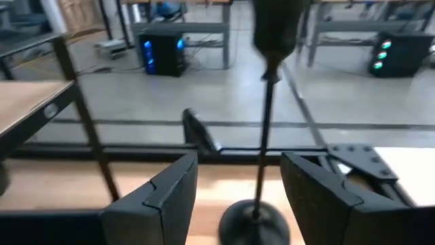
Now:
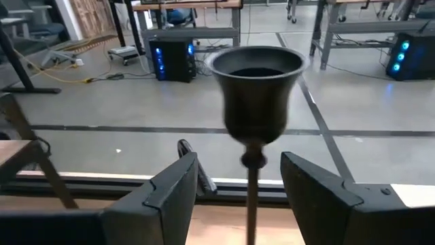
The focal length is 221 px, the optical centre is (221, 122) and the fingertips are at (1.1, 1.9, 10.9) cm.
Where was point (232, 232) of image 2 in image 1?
[238, 185]
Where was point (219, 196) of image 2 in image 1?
[224, 155]
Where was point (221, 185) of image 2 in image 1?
[225, 147]
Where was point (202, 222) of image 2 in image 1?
[210, 178]
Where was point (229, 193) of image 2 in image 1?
[232, 153]
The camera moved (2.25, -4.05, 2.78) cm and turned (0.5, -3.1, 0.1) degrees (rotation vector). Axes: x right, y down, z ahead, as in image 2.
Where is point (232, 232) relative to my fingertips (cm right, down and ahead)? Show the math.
In image 1: (238, 185)
Lens distortion: small
Corrected for the turn = (238, 185) rotated by (-0.5, 3.1, -0.1) degrees = (250, 187)
Parallax in y = 187 - 232 = -45 px
Pixels from centre = 187 - 122 = 65 px
Depth = (focal length · move down - pixels from centre · move ahead) / parallax = (221 · (-4.05) - 65 · 2.78) / (-45) = (-895.05 - 180.7) / (-45) = -1075.75 / (-45) = 23.9 cm
Right of the camera = (x - centre x) · depth / focal length = (232 - 221) · 23.9 / 221 = 1.2 cm
Down from the camera = (y - centre y) · depth / focal length = (232 - 122) · 23.9 / 221 = 11.9 cm
Offset = (right, down, depth) - fingertips = (1.2, 11.9, 23.9) - (1.1, 1.9, 10.9) = (0.1, 10.0, 13.0) cm
Between the fingers? no
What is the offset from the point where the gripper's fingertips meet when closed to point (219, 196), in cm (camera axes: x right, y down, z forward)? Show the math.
In image 1: (224, 155)
Lens distortion: small
Corrected for the turn = (224, 155) rotated by (-0.5, 3.1, -0.1) degrees = (236, 157)
Parallax in y = 157 - 196 = -39 px
Pixels from centre = 157 - 122 = 35 px
Depth = (focal length · move down - pixels from centre · move ahead) / parallax = (221 · (-4.05) - 35 · 2.78) / (-39) = (-895.05 - 97.3) / (-39) = -992.35 / (-39) = 25.4 cm
Right of the camera = (x - centre x) · depth / focal length = (219 - 221) · 25.4 / 221 = -0.2 cm
Down from the camera = (y - centre y) · depth / focal length = (196 - 122) · 25.4 / 221 = 8.5 cm
Offset = (right, down, depth) - fingertips = (-0.2, 8.5, 25.4) - (1.1, 1.9, 10.9) = (-1.3, 6.6, 14.5) cm
Between the fingers? no
